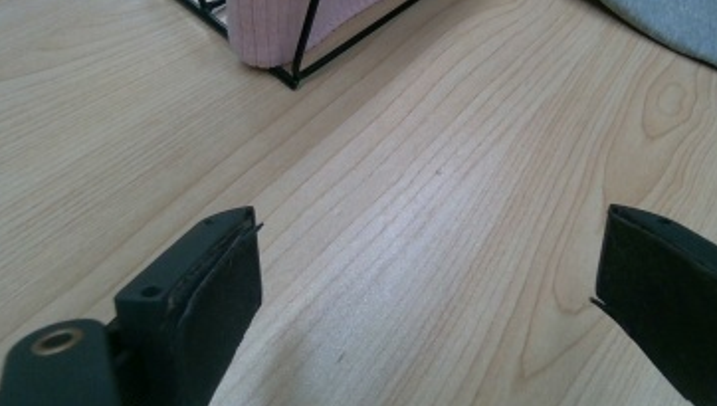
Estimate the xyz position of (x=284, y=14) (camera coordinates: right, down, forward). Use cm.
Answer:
(-2.9, -7.3, 16.8)

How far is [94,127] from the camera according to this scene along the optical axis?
0.573ft

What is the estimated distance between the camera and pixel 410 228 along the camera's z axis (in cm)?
15.8

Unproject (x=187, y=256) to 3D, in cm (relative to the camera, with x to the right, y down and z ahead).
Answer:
(-2.9, 0.9, 7.5)

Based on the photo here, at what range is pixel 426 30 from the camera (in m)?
0.213

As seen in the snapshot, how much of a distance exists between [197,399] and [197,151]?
0.391 feet

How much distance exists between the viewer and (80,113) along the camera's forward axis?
17.8cm

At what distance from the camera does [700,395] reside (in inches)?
2.56

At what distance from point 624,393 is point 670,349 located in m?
0.075

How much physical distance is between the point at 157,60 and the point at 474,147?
14.4 cm

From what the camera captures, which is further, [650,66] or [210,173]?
[650,66]

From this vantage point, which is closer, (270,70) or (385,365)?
(385,365)

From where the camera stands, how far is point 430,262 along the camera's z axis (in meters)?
0.152

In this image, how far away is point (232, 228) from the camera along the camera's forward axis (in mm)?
86

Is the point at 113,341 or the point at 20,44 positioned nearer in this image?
the point at 113,341

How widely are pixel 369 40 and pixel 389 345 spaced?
142 millimetres

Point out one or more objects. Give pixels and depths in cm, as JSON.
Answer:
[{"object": "pink hat", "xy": [280, 4], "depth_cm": 16.4}]

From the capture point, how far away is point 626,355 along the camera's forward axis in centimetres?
13.7
